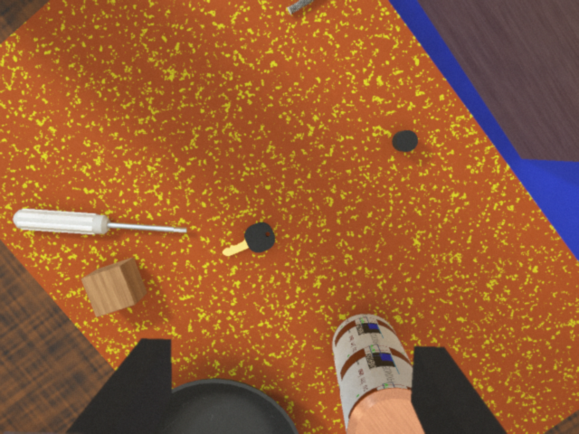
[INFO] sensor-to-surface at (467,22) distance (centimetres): 102.7
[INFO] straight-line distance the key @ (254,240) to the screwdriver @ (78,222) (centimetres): 13.7
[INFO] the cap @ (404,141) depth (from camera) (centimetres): 36.8
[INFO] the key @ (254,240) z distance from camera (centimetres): 39.5
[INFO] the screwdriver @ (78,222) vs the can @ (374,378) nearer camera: can
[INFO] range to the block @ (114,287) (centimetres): 37.4
